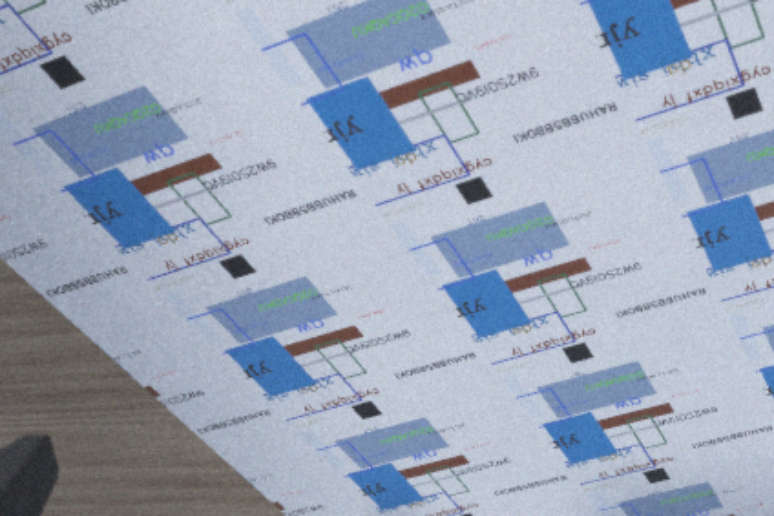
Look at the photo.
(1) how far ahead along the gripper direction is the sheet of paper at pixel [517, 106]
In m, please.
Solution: 0.084 m
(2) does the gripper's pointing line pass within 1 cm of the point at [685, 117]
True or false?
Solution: false
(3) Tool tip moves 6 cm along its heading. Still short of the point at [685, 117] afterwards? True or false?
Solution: true
